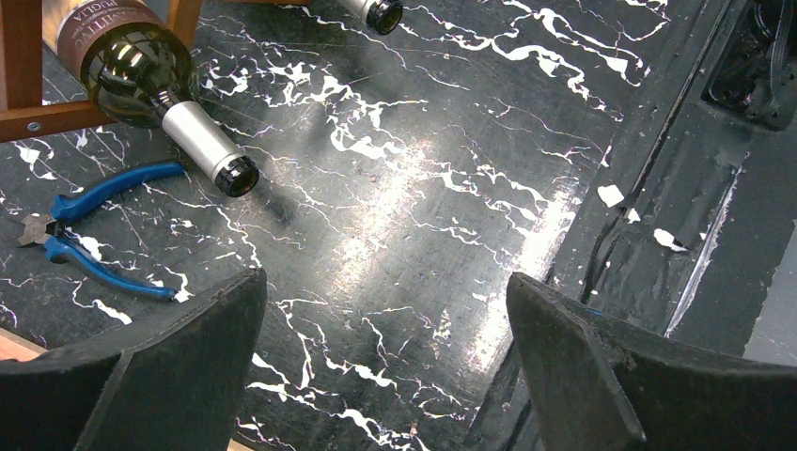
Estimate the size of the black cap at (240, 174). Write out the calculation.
Actual span: about 2.7 cm
Opposite edges: (223, 191), (253, 163)
Span in the image = sqrt((253 - 223)^2 + (191 - 163)^2) = 41 px
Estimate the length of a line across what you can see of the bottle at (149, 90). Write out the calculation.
Actual span: about 6.8 cm
Opposite edges: (118, 121), (189, 54)
Span in the image = sqrt((189 - 118)^2 + (121 - 54)^2) = 98 px
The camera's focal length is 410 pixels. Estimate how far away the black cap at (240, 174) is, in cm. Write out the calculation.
Depth = focal length * actual span / span in the image = 410 * 2.7 / 41 = 27.0 cm
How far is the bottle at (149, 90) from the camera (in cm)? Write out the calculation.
Depth = focal length * actual span / span in the image = 410 * 6.8 / 98 = 28.4 cm
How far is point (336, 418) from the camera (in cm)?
31.2
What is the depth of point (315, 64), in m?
0.372
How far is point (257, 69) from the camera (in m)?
0.373
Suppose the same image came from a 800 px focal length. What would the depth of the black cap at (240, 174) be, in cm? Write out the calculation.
Depth = focal length * actual span / span in the image = 800 * 2.7 / 41 = 52.7 cm
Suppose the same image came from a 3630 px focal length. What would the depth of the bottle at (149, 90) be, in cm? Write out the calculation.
Depth = focal length * actual span / span in the image = 3630 * 6.8 / 98 = 251.9 cm
